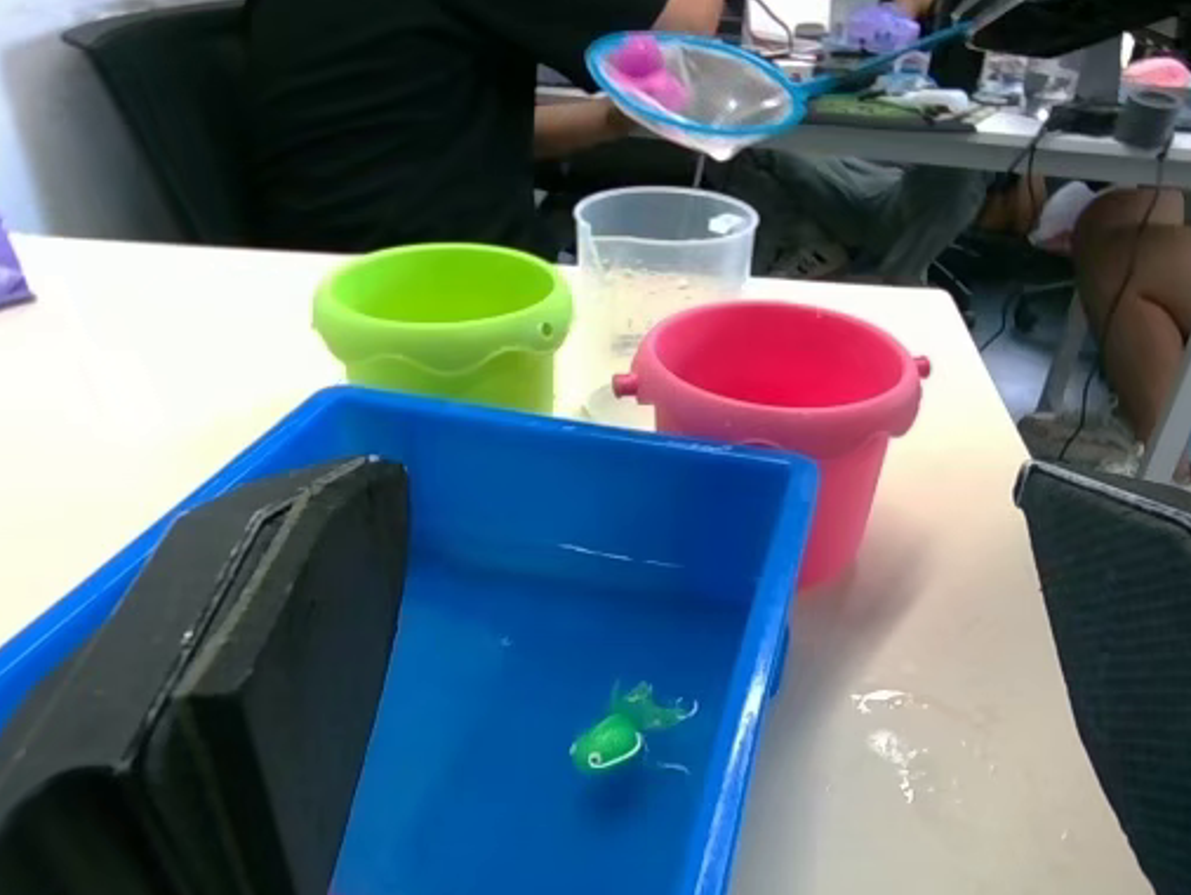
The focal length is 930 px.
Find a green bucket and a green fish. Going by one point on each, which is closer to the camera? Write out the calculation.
Green bucket: at (434, 337), depth ≈ 37.2 cm
Green fish: at (610, 745), depth ≈ 27.9 cm
Depths: 27.9 < 37.2
Closer: green fish
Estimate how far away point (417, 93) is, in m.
0.87
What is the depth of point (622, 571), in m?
0.35
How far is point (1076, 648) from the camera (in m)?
0.09
